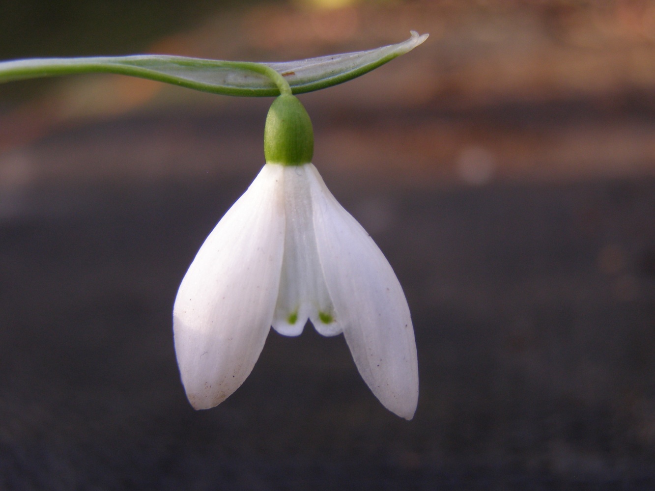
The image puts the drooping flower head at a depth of 6.6 centimeters.
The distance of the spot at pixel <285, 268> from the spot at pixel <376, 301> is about 0.7 centimeters.
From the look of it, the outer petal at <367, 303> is 6.4 centimeters from the camera.
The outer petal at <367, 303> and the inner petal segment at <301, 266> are 0.6 centimeters apart.
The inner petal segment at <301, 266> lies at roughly 6.6 centimeters from the camera.
